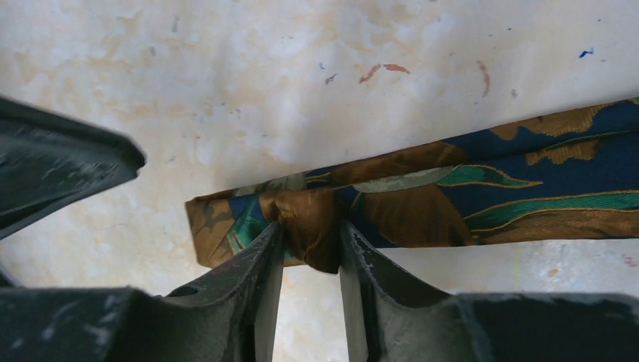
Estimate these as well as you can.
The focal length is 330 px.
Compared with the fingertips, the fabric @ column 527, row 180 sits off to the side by 75 millimeters to the right.
